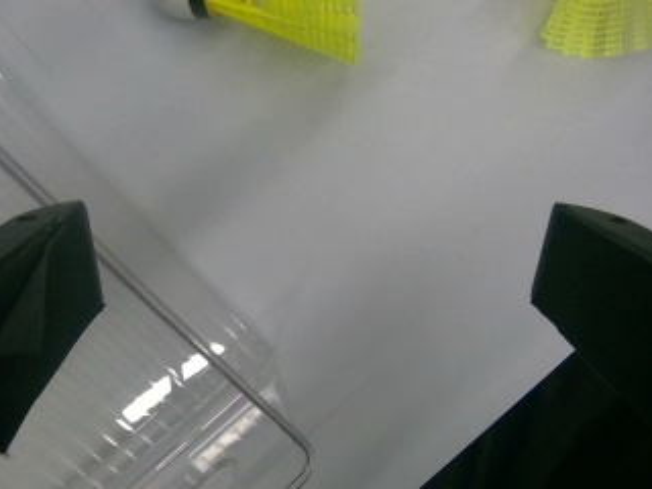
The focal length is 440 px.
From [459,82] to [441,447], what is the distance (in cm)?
19.2

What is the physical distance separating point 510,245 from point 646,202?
85 mm

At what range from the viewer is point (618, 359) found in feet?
0.26

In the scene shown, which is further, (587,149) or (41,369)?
(587,149)

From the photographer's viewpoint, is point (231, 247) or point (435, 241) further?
point (435, 241)

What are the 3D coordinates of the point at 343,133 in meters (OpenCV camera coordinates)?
(0.007, -0.050, 0.201)

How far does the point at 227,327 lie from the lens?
204 mm

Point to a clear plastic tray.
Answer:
(174, 314)

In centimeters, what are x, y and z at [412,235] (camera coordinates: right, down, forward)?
(4.2, -0.4, 21.9)

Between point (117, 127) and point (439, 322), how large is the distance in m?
0.18

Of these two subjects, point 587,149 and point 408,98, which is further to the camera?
point 587,149

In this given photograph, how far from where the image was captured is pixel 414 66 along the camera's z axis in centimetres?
20.3

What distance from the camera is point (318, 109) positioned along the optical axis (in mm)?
195

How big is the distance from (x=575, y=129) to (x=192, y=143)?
189 millimetres

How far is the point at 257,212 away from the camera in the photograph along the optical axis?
0.20 meters

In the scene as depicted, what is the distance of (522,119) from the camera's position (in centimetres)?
22.2

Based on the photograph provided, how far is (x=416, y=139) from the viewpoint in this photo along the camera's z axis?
0.689 ft

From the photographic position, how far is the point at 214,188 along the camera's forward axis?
190mm
